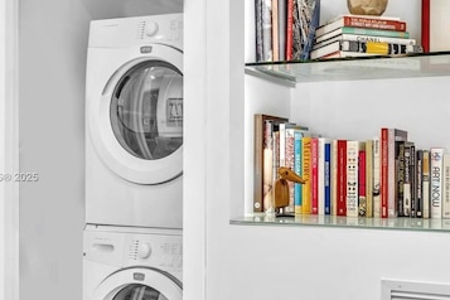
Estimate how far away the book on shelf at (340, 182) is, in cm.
195.6
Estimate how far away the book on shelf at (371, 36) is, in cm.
188.8
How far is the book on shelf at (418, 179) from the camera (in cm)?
188.9
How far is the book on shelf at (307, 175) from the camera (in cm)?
198.4
